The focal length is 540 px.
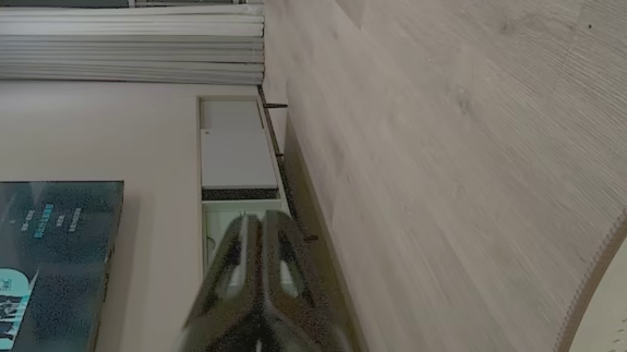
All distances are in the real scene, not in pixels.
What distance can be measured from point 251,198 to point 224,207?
120mm

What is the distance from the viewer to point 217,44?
393.8 centimetres

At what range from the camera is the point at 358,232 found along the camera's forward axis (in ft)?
5.945

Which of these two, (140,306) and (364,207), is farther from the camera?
(140,306)

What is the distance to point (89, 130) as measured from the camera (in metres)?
3.268

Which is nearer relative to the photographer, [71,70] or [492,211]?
[492,211]

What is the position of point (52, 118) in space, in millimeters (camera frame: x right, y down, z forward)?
(-1703, -370, 3397)

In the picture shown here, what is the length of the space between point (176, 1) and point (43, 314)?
2919mm

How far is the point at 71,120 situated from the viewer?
11.106ft

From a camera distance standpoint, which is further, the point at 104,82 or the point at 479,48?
the point at 104,82

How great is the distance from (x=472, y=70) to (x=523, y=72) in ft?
0.525

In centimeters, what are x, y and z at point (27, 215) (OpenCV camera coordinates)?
(-129.4, 18.4, 236.7)

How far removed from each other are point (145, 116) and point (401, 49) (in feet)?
8.290

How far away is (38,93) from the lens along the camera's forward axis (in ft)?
12.204

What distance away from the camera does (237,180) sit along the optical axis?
2.252 meters

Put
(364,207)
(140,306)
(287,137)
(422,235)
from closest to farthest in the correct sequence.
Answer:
(422,235)
(364,207)
(140,306)
(287,137)

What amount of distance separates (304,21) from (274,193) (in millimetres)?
884

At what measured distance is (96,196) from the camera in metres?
2.526

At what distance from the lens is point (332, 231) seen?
215.9 cm

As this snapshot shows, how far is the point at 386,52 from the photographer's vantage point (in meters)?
1.472

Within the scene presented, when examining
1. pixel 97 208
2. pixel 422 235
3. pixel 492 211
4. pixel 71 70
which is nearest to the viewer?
pixel 492 211

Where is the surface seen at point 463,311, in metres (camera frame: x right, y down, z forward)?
(0.286, 0.260, 1.102)

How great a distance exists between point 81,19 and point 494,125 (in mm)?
3608
